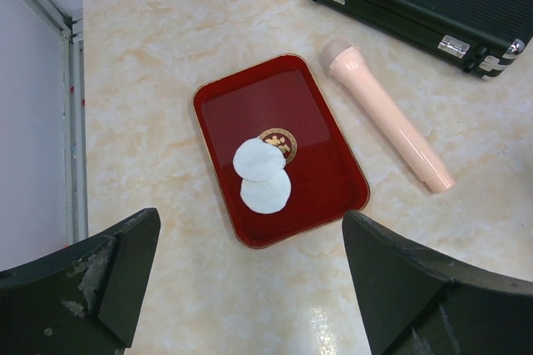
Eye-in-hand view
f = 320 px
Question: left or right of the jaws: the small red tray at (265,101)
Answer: right

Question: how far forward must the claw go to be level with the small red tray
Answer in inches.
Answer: about 11 in

